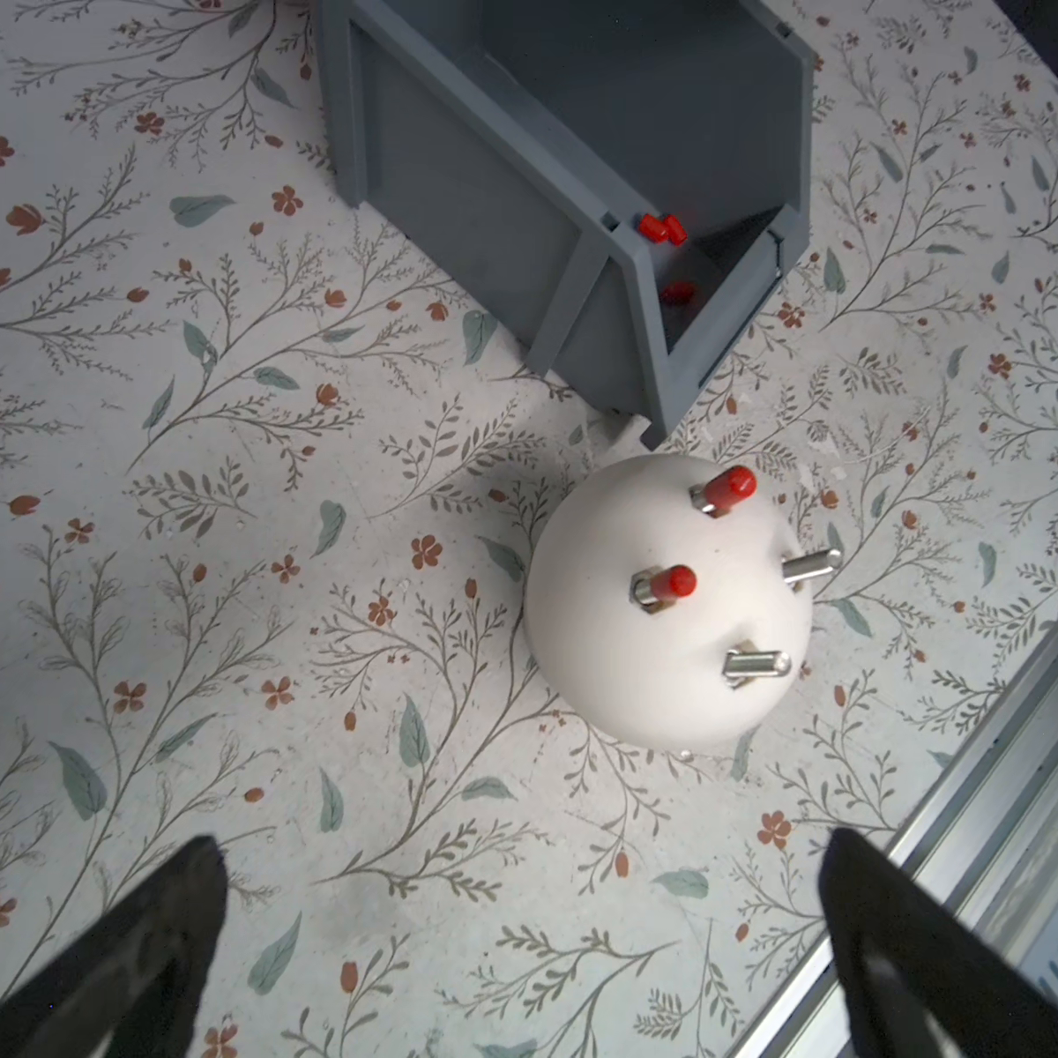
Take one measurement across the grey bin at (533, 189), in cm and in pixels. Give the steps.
Real size: about 22.7 cm
Opposite edges: (394, 223), (808, 223)
Size in pixels = 808 - 394 = 414 px
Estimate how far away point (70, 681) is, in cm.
26.3
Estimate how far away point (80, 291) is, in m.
0.300
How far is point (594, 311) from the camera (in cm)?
27.4
